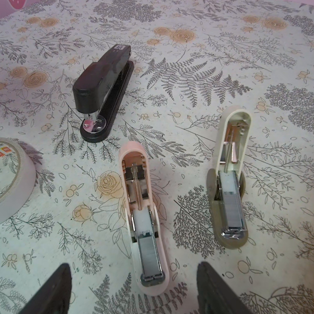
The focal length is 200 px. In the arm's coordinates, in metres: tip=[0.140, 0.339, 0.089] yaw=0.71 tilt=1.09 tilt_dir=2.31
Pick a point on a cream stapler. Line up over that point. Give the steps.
Cream stapler: pixel (229, 179)
Going straight down, the gripper lands at: (139, 288)
Error right in the picture ~ 0.086 m
Error up in the picture ~ 0.077 m
Picture right, in the arm's axes = (cos(yaw), sin(yaw)) = (cos(0.71), sin(0.71)) = (0.758, 0.652)
Picture up, in the arm's axes = (-sin(yaw), cos(yaw)) = (-0.652, 0.758)
Move = error right * picture right + error up * picture up = 0.086 * (0.758, 0.652) + 0.077 * (-0.652, 0.758) = (0.015, 0.114) m
Target = tip + move = (0.140, 0.339) + (0.015, 0.114) = (0.155, 0.453) m
Length of the move = sqrt(0.015**2 + 0.114**2) = 0.115 m
Already lined up (within 0.02 m)? 0.115 >= 0.02, so no
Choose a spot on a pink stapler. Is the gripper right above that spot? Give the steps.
Pink stapler: pixel (145, 216)
Going straight down, the gripper lands at: (139, 288)
Error right in the picture ~ 0.008 m
Error up in the picture ~ 0.048 m
Picture right, in the arm's axes = (cos(yaw), sin(yaw)) = (cos(0.71), sin(0.71)) = (0.758, 0.652)
Picture up, in the arm's axes = (-sin(yaw), cos(yaw)) = (-0.652, 0.758)
Move = error right * picture right + error up * picture up = 0.008 * (0.758, 0.652) + 0.048 * (-0.652, 0.758) = (-0.025, 0.042) m
Target = tip + move = (0.140, 0.339) + (-0.025, 0.042) = (0.115, 0.381) m
Length of the move = sqrt((-0.025)**2 + 0.042**2) = 0.049 m
Lined up (within 0.02 m)? 0.049 >= 0.02, so no
